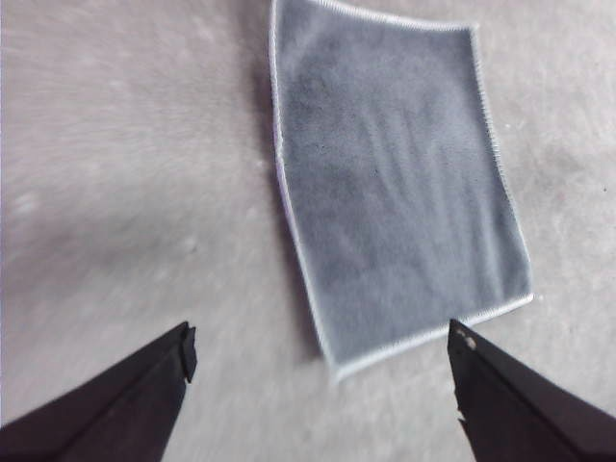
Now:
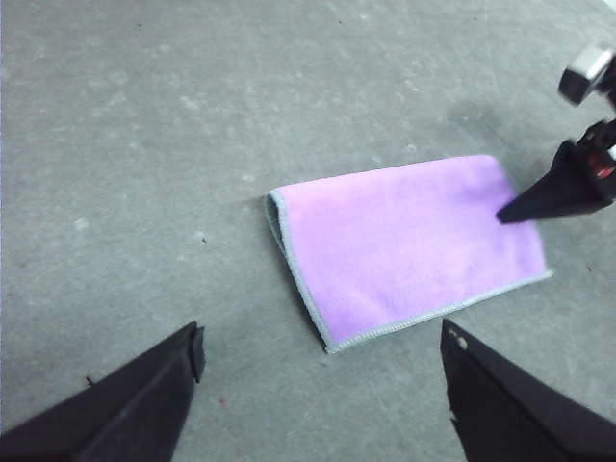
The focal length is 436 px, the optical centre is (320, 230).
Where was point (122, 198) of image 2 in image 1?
[90, 171]
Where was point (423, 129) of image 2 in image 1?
[464, 132]
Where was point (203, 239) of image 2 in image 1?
[193, 249]
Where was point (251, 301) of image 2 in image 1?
[240, 344]
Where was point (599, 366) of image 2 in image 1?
hidden
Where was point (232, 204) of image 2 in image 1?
[236, 202]
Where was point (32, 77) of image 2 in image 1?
out of view
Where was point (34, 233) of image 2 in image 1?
out of view
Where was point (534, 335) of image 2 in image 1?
hidden
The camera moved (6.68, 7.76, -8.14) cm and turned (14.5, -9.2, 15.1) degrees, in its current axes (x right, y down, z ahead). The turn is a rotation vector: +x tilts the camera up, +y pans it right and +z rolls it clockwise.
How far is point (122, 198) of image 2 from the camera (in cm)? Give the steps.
Match in image 1: (90, 171)
Lens distortion: small
With the camera's turn undone = (90, 171) rotated by (-14.5, 9.2, -15.1) degrees = (177, 331)
Shift in y = 331 - 198 = 133 px
Pixels from centre = 331 - 230 = 101 px
Depth = (focal length · move down - pixels from centre · move ahead) / shift = (436 · 7.76 - 101 · (-8.14)) / 133 = (3383.36 - (-822.14)) / 133 = 4205.5 / 133 = 31.6 cm
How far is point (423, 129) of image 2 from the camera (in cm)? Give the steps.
Match in image 1: (464, 132)
Lens distortion: small
With the camera's turn undone = (464, 132) rotated by (-14.5, 9.2, -15.1) degrees = (522, 196)
Shift in x = 522 - 423 = 99 px
Pixels from centre = 522 - 320 = 202 px
Depth = (focal length · move right - pixels from centre · move ahead) / shift = (436 · 6.68 - 202 · (-8.14)) / 99 = (2912.48 - (-1644.28)) / 99 = 4556.76 / 99 = 46.0 cm
